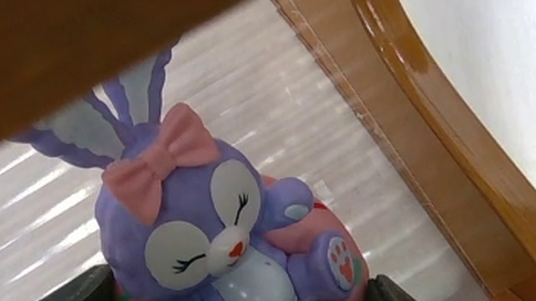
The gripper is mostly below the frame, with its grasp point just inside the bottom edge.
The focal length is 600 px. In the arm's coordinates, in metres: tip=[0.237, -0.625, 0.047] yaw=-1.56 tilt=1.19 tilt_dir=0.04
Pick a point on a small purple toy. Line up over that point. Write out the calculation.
Small purple toy: at (187, 211)
Going straight down, the gripper lands at: (240, 286)
Offset right in the picture: about -0.004 m
Offset up in the picture: about 0.006 m
Picture right, in the arm's axes = (cos(yaw), sin(yaw)) = (cos(-1.56), sin(-1.56)) = (0.011, -1.000)
Picture up, in the arm's axes = (-sin(yaw), cos(yaw)) = (1.000, 0.011)
Move = offset right * picture right + offset up * picture up = -0.004 * (0.011, -1.000) + 0.006 * (1.000, 0.011) = (0.006, 0.004) m
New position = tip + move = (0.237, -0.625) + (0.006, 0.004) = (0.243, -0.621) m
Length of the move = sqrt(0.006^2 + 0.004^2) = 0.007 m
Lined up before moving (within 0.02 m)? 0.007 < 0.02, so yes
